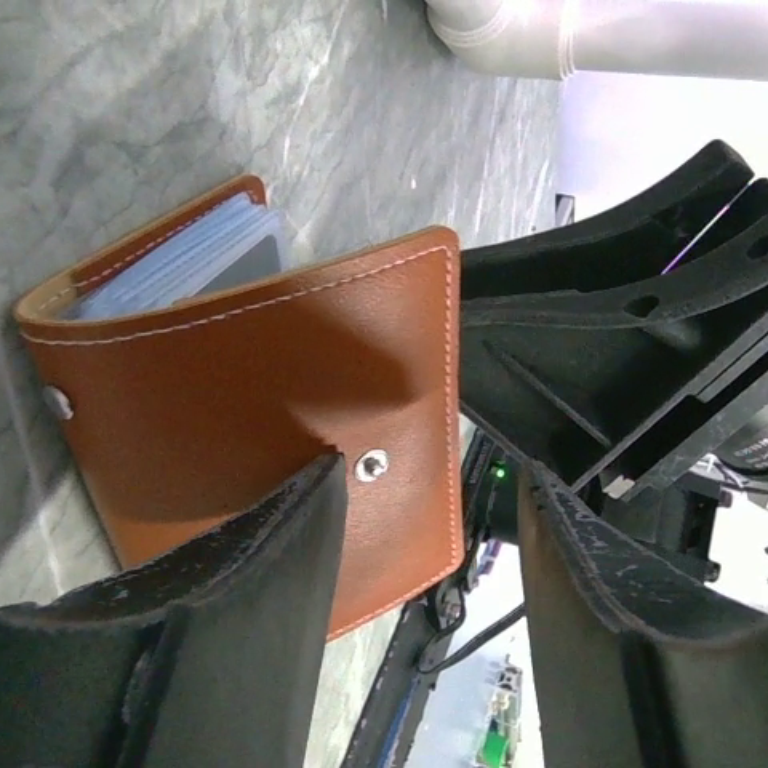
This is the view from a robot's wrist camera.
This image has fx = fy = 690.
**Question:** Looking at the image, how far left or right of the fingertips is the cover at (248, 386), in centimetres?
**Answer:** left: 3.4 centimetres

